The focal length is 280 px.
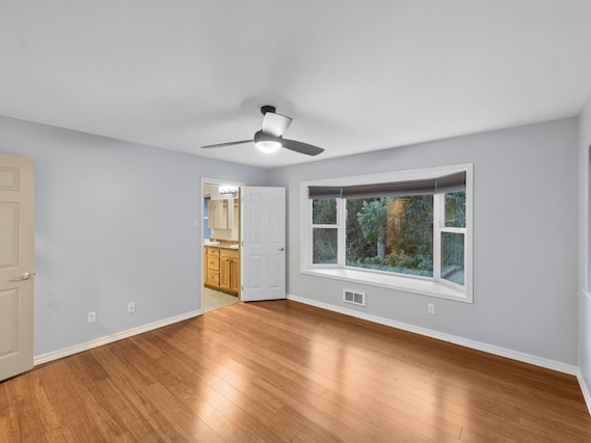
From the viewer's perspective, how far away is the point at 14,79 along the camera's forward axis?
5.99 ft

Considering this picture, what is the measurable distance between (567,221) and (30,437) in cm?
461

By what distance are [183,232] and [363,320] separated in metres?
2.89

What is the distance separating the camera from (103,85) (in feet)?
6.38

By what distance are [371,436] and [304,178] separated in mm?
3616

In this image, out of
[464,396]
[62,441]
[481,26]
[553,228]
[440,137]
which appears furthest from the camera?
[440,137]

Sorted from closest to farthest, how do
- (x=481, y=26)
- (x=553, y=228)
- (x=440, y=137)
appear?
(x=481, y=26) → (x=553, y=228) → (x=440, y=137)

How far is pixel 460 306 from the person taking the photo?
3257 millimetres

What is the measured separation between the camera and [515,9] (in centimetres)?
131

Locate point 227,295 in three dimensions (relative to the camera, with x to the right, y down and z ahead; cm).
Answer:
(-132, 143, 530)

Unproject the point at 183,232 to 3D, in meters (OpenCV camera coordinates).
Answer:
(-1.63, 0.17, 3.94)

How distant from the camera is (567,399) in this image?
2.30 meters

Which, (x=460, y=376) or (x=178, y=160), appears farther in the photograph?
(x=178, y=160)

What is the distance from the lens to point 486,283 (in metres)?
3.09

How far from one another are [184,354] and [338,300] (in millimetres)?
2335

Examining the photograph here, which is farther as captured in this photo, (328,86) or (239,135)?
(239,135)

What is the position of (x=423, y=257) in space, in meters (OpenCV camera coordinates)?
(1.81, 0.52, 4.01)

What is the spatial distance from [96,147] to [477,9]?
11.7ft

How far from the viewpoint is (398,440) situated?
6.01 ft

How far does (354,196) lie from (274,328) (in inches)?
90.4

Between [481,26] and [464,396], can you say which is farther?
[464,396]

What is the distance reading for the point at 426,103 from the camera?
7.64 ft

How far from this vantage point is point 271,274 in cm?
488
